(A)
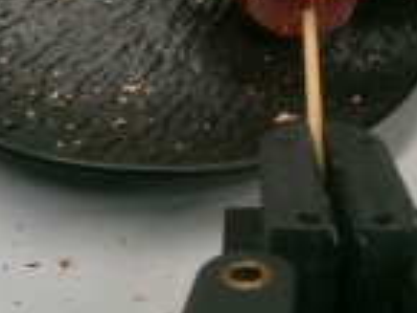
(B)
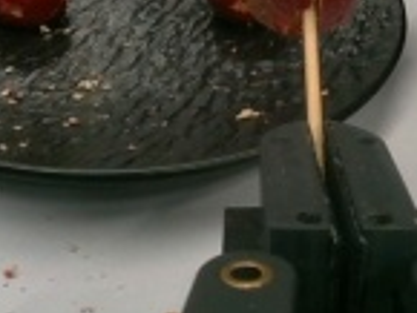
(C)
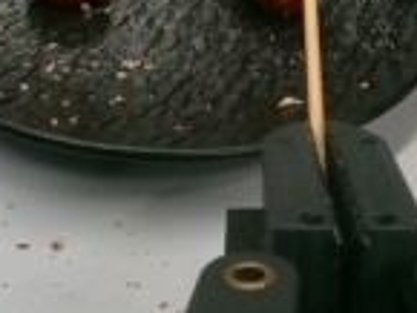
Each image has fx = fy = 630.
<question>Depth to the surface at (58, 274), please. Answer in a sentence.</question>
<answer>It's roughly 16.6cm from the lens.</answer>
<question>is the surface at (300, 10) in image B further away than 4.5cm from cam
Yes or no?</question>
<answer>yes</answer>
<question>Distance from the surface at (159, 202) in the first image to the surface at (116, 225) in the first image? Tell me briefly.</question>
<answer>About 1.6cm.</answer>
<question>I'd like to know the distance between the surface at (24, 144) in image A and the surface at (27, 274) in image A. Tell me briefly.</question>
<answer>Just about 3.6cm.</answer>
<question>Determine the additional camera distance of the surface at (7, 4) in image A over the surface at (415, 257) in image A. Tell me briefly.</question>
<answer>17.9cm.</answer>
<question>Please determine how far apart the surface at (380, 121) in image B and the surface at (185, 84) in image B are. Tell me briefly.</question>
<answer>approx 7.0cm</answer>
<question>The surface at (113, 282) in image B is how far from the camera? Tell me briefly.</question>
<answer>16.8cm, roughly.</answer>
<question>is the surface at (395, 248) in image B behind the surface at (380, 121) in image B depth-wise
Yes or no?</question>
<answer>no</answer>
